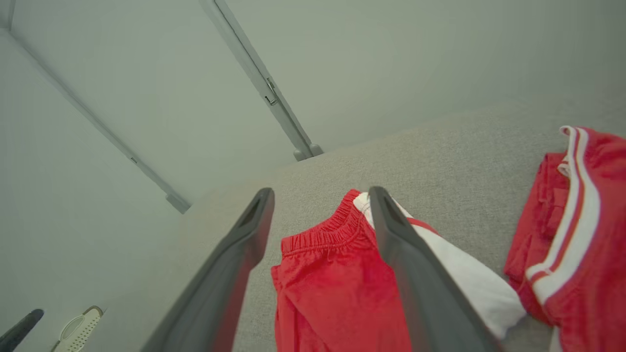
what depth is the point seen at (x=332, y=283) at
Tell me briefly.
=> 183 millimetres or so.
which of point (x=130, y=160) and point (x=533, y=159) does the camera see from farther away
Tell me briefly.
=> My answer is point (x=130, y=160).
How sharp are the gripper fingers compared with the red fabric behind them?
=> The gripper fingers are blurry, while the fabric behind them is clearer.
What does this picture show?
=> It shows a gripper's dark fingers in front of red and white garments on a grey surface.
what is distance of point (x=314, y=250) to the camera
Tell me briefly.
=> Approximately 211 millimetres.
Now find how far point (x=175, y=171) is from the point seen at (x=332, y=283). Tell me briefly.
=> approx 1170 millimetres
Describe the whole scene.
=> Two dark gripper fingers reach over a grey surface where red and white clothing is lying. One red piece with a gathered waistband is between and around the fingers, and another red piece with white stripes is at the right. Pale panels with metal strips rise behind the surface.
